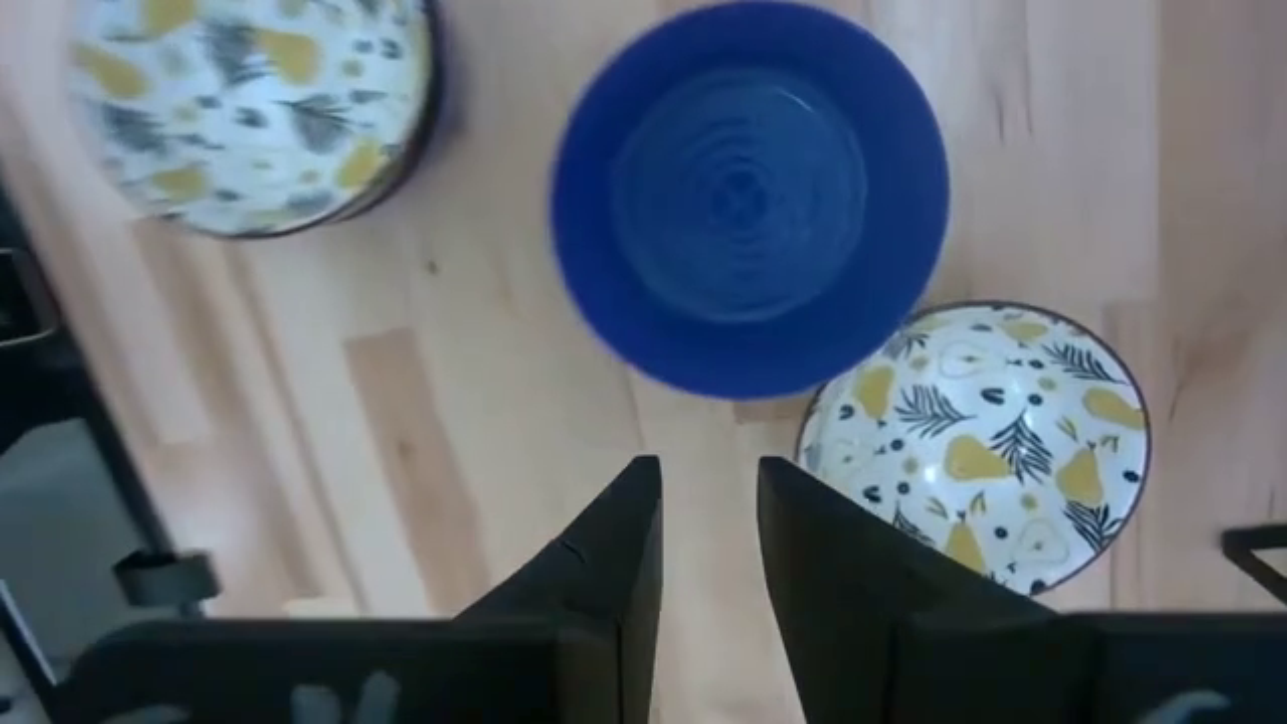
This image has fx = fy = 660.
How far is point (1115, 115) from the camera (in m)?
0.24
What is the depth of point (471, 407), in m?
0.31
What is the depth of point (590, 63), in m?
0.26
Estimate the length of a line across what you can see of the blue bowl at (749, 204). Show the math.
Physical span ≈ 11.8 cm
Opposite edges: (554, 199), (948, 199)
Span in pixels = 948 - 554 = 394 px
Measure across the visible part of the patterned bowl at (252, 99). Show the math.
Physical span ≈ 11.4 cm
Opposite edges: (87, 118), (423, 118)
Span in pixels = 423 - 87 = 336 px
